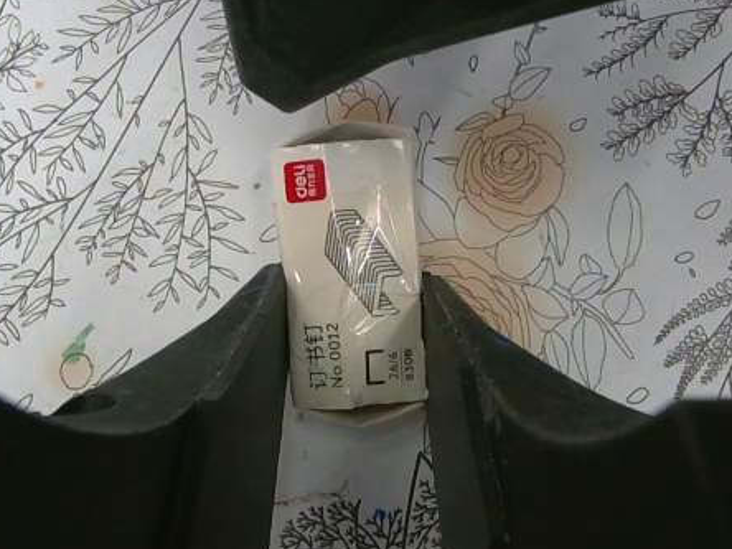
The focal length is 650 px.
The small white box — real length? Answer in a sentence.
The longest measurement of the small white box is around 5.9 centimeters.
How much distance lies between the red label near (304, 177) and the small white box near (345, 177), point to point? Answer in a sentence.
The Euclidean distance from the red label near (304, 177) to the small white box near (345, 177) measures 0.9 centimeters.
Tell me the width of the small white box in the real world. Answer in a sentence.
In reality, the small white box is 2.7 centimeters wide.
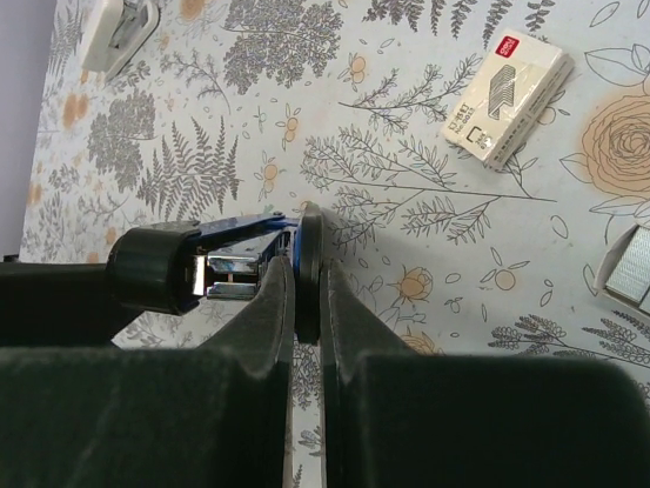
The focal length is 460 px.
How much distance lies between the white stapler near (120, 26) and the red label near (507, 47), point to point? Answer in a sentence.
The Euclidean distance from the white stapler near (120, 26) to the red label near (507, 47) measures 37.6 centimeters.
